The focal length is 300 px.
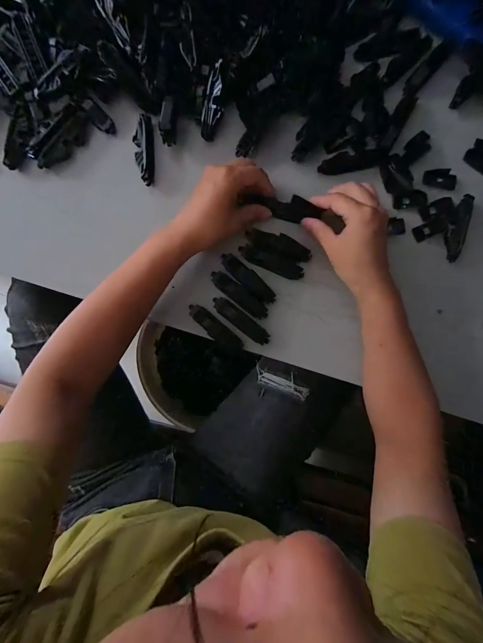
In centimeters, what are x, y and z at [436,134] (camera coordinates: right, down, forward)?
(23.9, -22.9, 36.7)

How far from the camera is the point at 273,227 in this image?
354mm

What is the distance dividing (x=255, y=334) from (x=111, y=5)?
1.294ft

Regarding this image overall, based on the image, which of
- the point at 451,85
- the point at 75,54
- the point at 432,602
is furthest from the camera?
the point at 451,85

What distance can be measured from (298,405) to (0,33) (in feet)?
1.955

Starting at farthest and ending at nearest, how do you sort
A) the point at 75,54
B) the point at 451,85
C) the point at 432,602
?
1. the point at 451,85
2. the point at 75,54
3. the point at 432,602

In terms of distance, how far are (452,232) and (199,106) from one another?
33.5 centimetres

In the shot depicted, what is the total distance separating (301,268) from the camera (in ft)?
1.193

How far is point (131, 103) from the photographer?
344mm

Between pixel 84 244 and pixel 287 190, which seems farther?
pixel 84 244

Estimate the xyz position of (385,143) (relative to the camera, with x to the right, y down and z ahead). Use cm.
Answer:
(17.5, -21.6, 36.3)

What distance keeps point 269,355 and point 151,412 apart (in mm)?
308

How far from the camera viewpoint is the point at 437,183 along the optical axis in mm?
365

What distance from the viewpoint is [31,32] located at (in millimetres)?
337

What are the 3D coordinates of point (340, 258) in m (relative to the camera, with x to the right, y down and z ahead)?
(0.107, -0.068, 0.323)

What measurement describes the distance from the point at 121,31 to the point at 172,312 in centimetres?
31.0

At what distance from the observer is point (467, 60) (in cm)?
35.7

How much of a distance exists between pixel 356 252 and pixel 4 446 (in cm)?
34.8

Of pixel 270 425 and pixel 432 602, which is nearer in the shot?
pixel 432 602

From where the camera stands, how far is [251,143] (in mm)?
356

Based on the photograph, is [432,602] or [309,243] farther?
[309,243]

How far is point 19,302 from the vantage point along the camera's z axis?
0.413m

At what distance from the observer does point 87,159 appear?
363 millimetres
